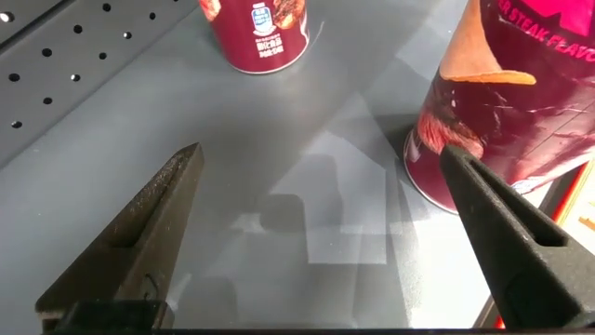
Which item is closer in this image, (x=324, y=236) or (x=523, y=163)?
(x=523, y=163)

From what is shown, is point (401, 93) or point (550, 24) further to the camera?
point (401, 93)

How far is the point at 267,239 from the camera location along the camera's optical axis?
15.8 cm

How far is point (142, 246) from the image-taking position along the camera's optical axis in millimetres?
78

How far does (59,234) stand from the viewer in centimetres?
17.1

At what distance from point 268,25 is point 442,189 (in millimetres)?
138

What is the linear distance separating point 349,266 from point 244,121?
0.365ft

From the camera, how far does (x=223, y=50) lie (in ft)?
0.70

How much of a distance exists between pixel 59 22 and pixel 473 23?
229 millimetres

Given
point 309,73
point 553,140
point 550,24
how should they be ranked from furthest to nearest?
point 309,73
point 553,140
point 550,24

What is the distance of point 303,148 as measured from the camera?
0.18 metres

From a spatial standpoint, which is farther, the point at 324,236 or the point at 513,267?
the point at 324,236

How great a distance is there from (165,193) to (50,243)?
12.6 cm

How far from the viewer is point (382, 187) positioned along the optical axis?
167 millimetres

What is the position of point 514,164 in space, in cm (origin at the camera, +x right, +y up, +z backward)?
(8.2, 0.3, -11.4)

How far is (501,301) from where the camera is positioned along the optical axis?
8.6 cm

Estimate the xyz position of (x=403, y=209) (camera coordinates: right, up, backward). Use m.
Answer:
(0.057, -0.020, -0.161)

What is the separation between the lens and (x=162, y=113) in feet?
0.68

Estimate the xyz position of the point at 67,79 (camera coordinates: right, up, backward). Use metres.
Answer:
(-0.159, 0.063, -0.207)

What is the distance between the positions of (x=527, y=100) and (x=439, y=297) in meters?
0.10

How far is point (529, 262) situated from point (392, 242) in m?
0.08

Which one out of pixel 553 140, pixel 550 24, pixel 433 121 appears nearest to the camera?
pixel 550 24

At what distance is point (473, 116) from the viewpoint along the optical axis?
0.11m
